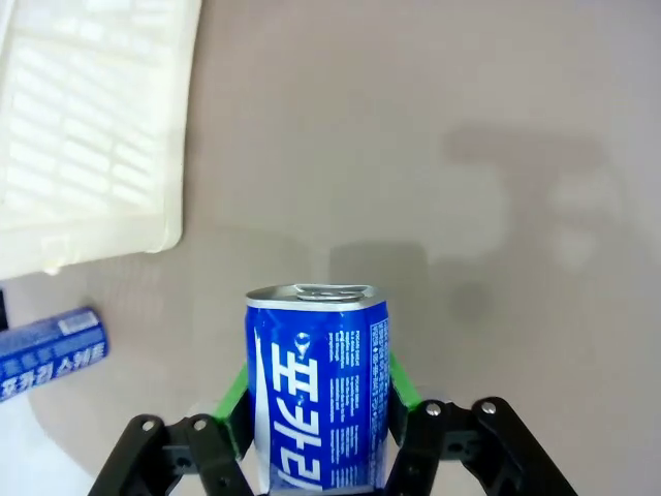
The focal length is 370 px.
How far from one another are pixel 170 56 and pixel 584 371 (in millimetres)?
302

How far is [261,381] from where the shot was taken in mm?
105

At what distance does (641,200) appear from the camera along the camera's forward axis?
131 mm

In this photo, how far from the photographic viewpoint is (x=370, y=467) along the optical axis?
103 millimetres

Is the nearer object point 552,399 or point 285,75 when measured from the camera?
point 552,399

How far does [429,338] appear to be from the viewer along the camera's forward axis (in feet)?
0.600

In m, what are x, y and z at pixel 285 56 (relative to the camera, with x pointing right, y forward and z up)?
(-0.026, 0.190, 0.115)

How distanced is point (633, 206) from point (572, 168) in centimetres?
3.8

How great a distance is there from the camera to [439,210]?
17.2 centimetres

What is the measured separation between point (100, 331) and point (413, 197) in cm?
28.4

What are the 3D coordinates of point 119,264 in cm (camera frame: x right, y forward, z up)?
(-17.2, 26.9, -0.5)

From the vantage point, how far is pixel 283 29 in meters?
0.188

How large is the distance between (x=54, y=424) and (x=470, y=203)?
0.605 m

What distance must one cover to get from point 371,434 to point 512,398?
0.108 meters

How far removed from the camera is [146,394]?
28.1cm

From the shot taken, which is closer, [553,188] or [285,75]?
[553,188]

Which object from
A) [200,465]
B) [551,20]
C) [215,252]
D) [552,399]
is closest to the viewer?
[200,465]

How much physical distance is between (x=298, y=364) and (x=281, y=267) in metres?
0.114

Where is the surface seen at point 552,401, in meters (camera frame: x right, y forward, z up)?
(0.117, 0.161, -0.076)

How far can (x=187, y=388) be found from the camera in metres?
0.257

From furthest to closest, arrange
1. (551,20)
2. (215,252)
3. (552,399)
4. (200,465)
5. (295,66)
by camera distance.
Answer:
(215,252) > (295,66) > (552,399) > (551,20) > (200,465)

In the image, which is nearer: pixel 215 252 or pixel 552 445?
pixel 552 445

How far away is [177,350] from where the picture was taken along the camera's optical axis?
25.5 centimetres
